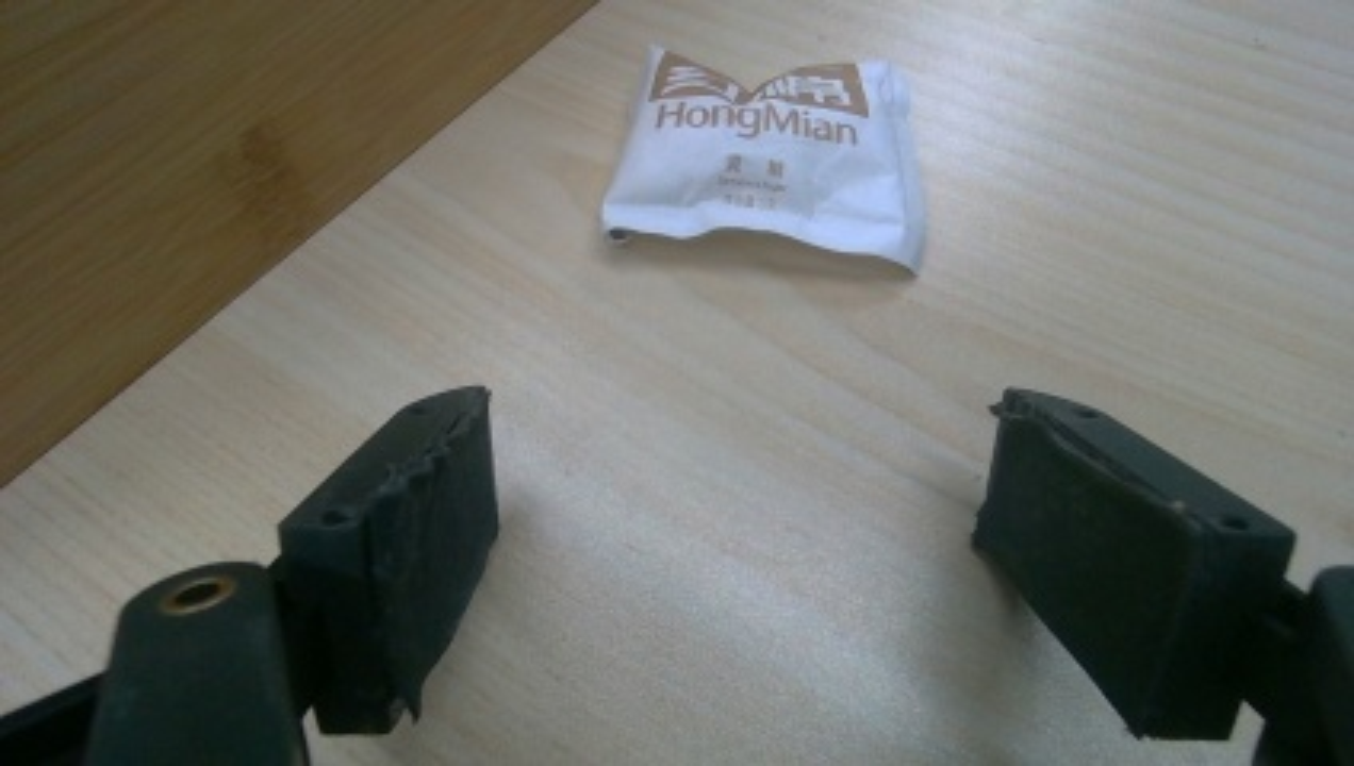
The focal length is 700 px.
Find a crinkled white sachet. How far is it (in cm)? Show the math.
Position in the image: (771, 151)
Endpoints: (626, 135), (917, 169)
Span in pixels = √((917 - 626)² + (169 - 135)²) = 293 px
Physical span ≈ 5.6 cm
Distance from the camera = focal length · physical span / span in pixels = 700 · 5.6 / 293 = 13.4 cm
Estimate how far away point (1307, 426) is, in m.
0.113
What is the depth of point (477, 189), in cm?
13.7
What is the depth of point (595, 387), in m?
0.116
